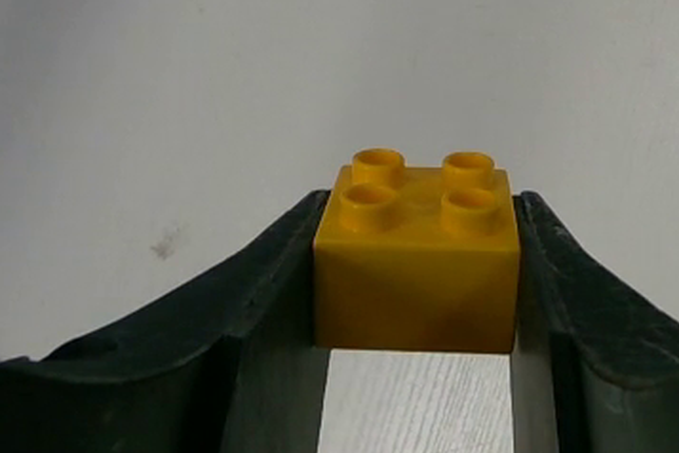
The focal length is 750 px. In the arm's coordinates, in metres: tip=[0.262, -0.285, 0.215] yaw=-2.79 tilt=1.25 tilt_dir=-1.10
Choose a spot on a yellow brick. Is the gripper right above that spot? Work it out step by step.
Yellow brick: pixel (417, 246)
Where the gripper would land: (417, 210)
Gap right in the image ≈ 0.014 m
Gap up in the image ≈ -0.015 m
Image right, in the arm's axes = (cos(yaw), sin(yaw)) = (cos(-2.79), sin(-2.79)) = (-0.939, -0.344)
Image up, in the arm's axes = (-sin(yaw), cos(yaw)) = (0.344, -0.939)
Move = gap right * image right + gap up * image up = 0.014 * (-0.939, -0.344) + (-0.015) * (0.344, -0.939) = (-0.018, 0.009) m
New position = tip + move = (0.262, -0.285) + (-0.018, 0.009) = (0.244, -0.276) m
Distance to move = sqrt((-0.018)^2 + 0.009^2) = 0.02012 m
Lined up (within 0.02 m)? 0.02012 >= 0.02, so no
